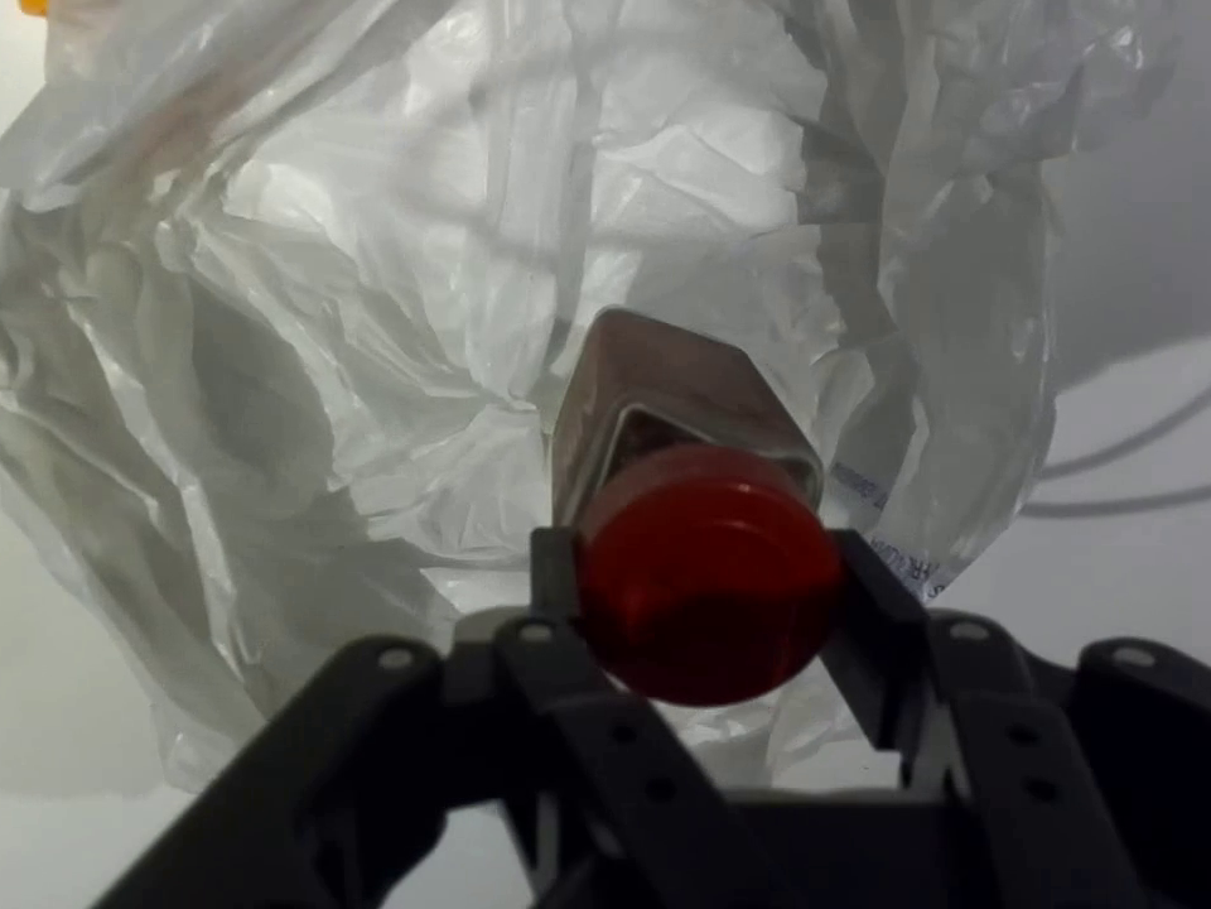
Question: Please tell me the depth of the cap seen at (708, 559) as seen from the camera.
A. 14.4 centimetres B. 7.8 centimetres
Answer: A

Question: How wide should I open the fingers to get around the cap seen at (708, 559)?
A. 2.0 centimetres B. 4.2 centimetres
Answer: B

